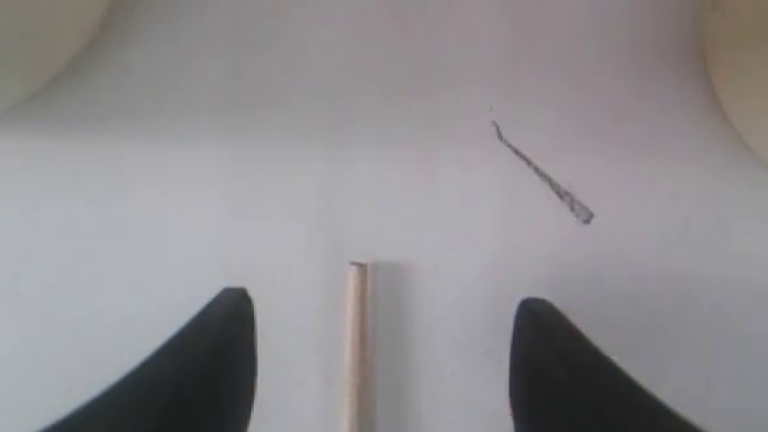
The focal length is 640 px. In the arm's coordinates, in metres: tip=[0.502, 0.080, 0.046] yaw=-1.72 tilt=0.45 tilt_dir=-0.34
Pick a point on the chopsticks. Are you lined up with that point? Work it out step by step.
Chopsticks: pixel (355, 389)
Going straight down, the gripper lands at: (371, 338)
Gap right in the picture ~ -0.004 m
Gap up in the picture ~ -0.013 m
Picture right, in the arm's axes = (cos(yaw), sin(yaw)) = (cos(-1.72), sin(-1.72)) = (-0.149, -0.989)
Picture up, in the arm's axes = (-sin(yaw), cos(yaw)) = (0.989, -0.149)
Move = gap right * picture right + gap up * picture up = -0.004 * (-0.149, -0.989) + (-0.013) * (0.989, -0.149) = (-0.012, 0.006) m
Target = tip + move = (0.502, 0.080) + (-0.012, 0.006) = (0.490, 0.086) m
Length of the move = sqrt((-0.012)**2 + 0.006**2) = 0.013 m
Lined up (within 0.02 m)? 0.013 < 0.02, so yes
